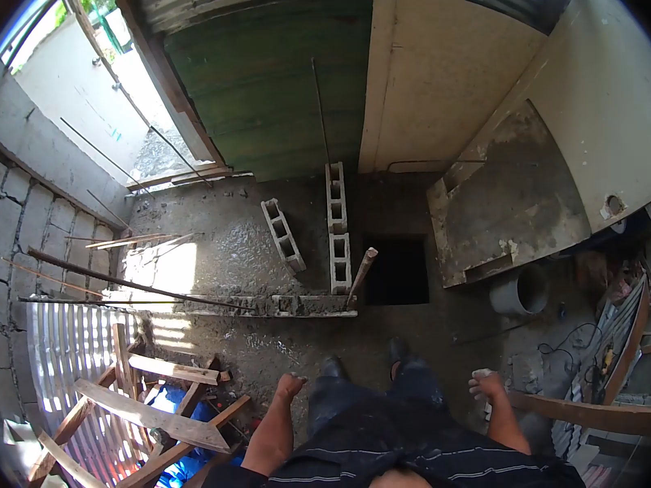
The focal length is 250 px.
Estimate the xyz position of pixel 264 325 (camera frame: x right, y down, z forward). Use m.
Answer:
(-0.325, 0.430, 1.250)

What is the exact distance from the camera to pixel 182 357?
1.253m

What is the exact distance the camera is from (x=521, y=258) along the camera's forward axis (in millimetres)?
828

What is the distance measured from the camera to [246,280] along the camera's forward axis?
55.08 inches

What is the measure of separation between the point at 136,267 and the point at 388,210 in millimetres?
1803

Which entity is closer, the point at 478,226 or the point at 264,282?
the point at 478,226

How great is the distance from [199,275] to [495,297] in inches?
71.78

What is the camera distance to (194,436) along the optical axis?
0.649m

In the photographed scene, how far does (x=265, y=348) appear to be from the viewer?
1265mm

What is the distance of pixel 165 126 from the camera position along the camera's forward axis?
2406 millimetres

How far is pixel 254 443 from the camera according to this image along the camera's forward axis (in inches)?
13.82

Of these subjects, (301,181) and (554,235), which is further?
(301,181)

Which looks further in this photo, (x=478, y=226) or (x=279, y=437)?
(x=478, y=226)

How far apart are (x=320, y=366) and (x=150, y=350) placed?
45.84 inches

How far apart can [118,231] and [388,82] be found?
6.639 feet

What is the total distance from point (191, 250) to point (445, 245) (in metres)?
1.564

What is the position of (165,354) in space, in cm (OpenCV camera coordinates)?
(-102.5, 69.5, 124.5)

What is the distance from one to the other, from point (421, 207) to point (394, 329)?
2.544 feet

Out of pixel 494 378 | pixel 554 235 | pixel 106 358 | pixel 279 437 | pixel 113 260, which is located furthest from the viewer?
pixel 113 260

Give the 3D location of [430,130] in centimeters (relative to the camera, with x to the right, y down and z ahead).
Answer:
(55.4, -60.5, 115.3)

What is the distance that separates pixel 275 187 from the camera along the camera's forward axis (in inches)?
63.52

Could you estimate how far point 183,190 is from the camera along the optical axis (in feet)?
5.340

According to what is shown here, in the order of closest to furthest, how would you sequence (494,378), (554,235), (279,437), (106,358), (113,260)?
(279,437) < (494,378) < (554,235) < (106,358) < (113,260)
